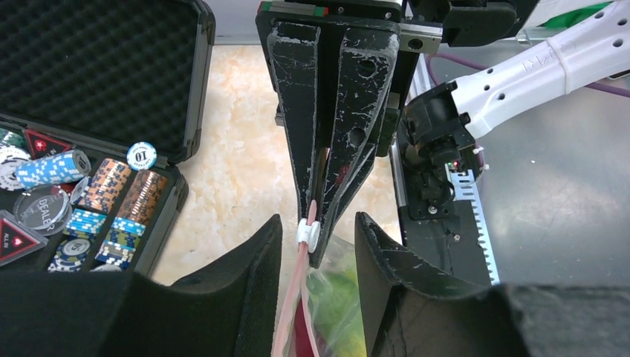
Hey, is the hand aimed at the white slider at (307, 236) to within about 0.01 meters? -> No.
